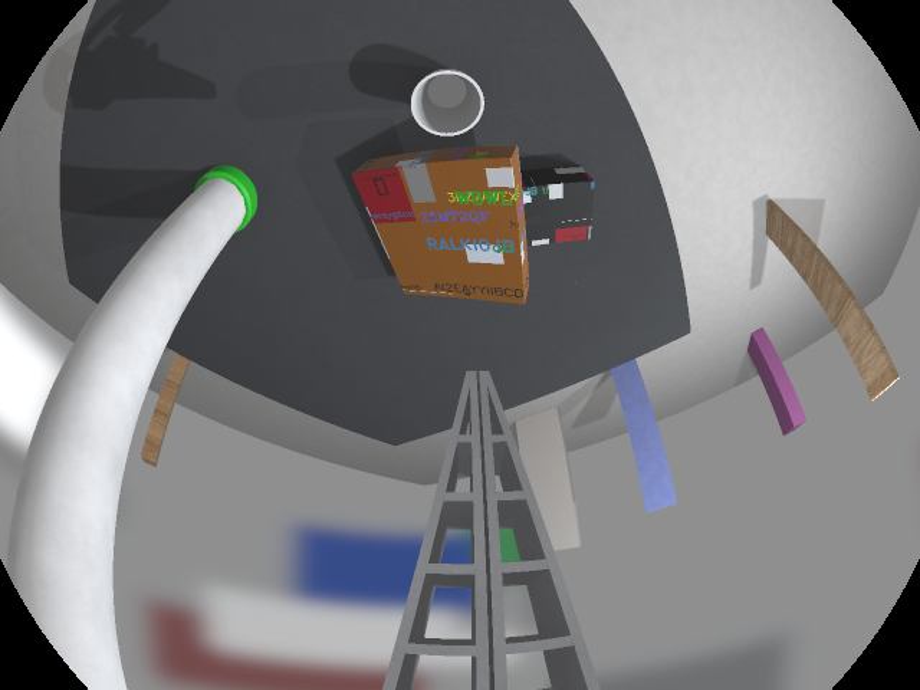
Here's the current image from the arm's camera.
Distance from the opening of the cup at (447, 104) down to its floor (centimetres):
7.7 centimeters
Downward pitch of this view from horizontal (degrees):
36°
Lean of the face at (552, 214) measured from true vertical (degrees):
90°
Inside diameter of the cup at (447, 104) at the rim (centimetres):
4.8 centimeters
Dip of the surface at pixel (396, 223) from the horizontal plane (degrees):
19°
